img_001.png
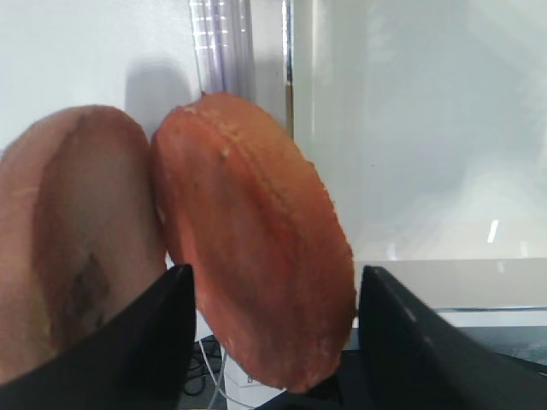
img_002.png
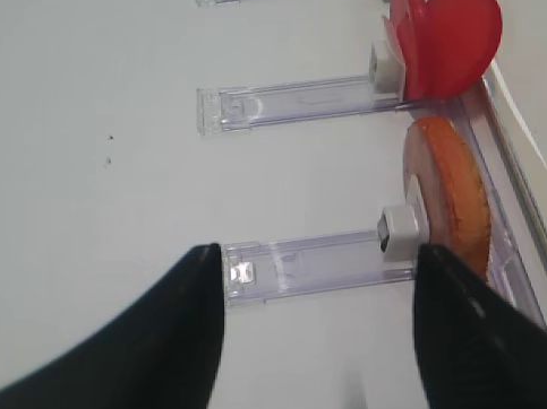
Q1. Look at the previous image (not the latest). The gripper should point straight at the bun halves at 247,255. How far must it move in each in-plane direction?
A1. Left by 0.8cm, then up by 1.0cm

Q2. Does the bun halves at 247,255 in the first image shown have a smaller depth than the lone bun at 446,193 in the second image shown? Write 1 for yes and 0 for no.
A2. 1

